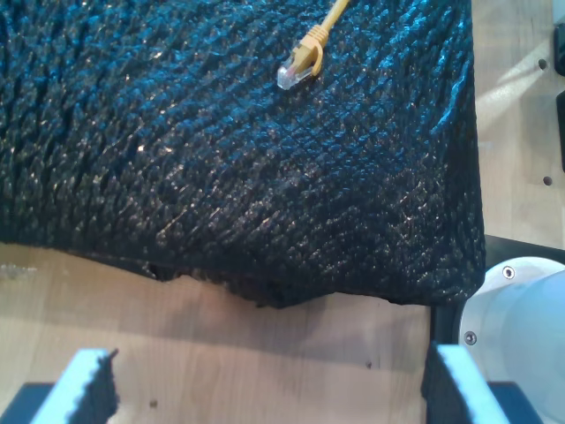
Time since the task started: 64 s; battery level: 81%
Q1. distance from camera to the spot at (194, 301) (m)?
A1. 0.326 m

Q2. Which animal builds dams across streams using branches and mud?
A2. Beavers build dams across streams using branches and mud.

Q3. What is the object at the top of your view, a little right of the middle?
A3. It is the end of a yellow network cable with a clear plastic connector.

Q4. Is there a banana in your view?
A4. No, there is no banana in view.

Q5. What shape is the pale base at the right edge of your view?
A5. The pale base is round.

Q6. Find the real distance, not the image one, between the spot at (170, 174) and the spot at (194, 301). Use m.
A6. 0.109 m

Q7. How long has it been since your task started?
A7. 64 seconds

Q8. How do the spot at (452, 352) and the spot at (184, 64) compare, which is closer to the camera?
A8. The spot at (452, 352)

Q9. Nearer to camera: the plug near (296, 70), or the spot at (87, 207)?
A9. The spot at (87, 207)

